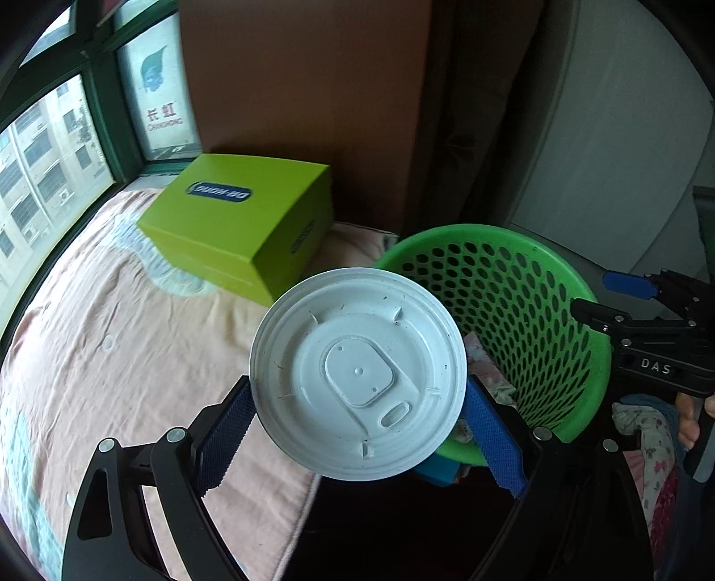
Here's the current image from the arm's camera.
From where this photo was taken, how far away is pixel <433, 337>? Use cm. -> 12.2 cm.
From where this photo was taken, how far away is pixel <542, 311>? Use cm. -> 29.8 cm.
From where this photo was taken, how far away is pixel <509, 419>? Use cm. -> 7.7 cm.
From where this photo was taken, how far away is pixel <489, 219>? Use cm. -> 60.3 cm.
From where this photo was taken, how far away is pixel <327, 114>? Use cm. -> 23.6 cm.
From where this photo was taken, how far away is pixel <422, 255>? Use cm. -> 31.4 cm.
In the actual world, pixel <239, 90> is how far from pixel <433, 337>? Use cm. -> 32.8 cm.
